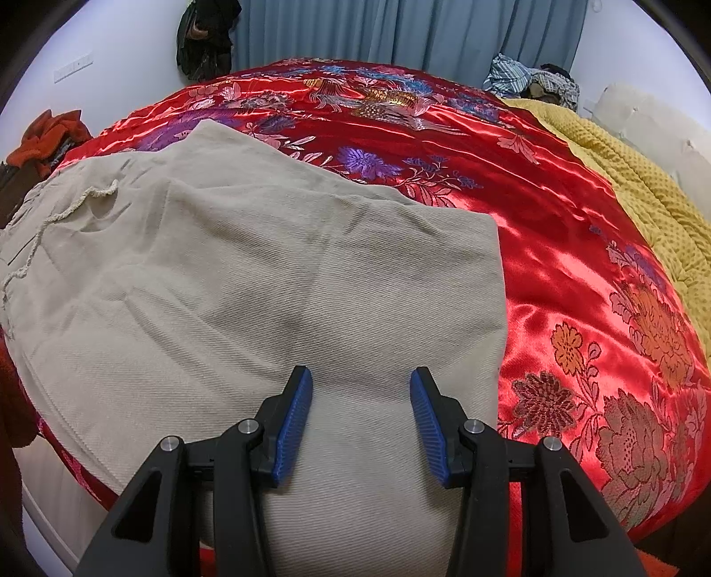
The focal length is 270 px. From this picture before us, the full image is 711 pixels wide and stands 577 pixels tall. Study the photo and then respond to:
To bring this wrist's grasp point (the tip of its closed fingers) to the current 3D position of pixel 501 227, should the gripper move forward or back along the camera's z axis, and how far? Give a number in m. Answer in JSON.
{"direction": "forward", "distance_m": 0.058}

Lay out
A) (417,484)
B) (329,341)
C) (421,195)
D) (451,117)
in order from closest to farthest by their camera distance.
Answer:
(417,484) < (329,341) < (421,195) < (451,117)

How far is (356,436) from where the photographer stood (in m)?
0.095

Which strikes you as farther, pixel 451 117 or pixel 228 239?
pixel 451 117

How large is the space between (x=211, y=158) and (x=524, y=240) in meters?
0.270

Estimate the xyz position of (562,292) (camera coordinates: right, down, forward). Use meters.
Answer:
(0.143, -0.008, 0.153)

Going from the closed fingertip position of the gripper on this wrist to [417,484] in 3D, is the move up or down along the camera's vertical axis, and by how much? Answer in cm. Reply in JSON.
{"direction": "down", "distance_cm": 3.0}

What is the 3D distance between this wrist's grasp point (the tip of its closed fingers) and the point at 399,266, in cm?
6.1

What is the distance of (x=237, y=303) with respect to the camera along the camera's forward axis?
12.0 cm

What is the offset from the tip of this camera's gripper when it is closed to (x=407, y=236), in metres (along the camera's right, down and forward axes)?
(0.026, -0.074, 0.020)

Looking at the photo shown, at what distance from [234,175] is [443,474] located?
0.723 ft

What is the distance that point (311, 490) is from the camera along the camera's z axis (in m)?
0.073

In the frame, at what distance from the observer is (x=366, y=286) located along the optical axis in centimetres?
13.2

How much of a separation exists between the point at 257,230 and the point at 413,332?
99 millimetres

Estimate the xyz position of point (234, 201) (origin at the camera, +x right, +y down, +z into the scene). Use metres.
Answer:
(-0.079, -0.065, 0.152)

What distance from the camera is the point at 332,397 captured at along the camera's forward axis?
0.351 ft

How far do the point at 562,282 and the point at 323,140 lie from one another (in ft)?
0.852

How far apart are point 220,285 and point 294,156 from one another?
0.165 metres

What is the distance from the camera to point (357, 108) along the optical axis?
0.339m

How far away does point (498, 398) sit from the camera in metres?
0.112

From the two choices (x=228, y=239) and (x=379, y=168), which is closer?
(x=228, y=239)

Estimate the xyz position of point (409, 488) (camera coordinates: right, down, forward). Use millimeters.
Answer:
(18, 67, 81)

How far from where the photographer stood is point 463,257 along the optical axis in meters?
0.150

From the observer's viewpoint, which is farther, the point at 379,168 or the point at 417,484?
the point at 379,168

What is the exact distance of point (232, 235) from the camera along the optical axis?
5.46 inches

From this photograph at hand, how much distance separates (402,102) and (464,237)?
419 mm

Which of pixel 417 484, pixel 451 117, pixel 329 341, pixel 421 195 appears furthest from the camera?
pixel 451 117
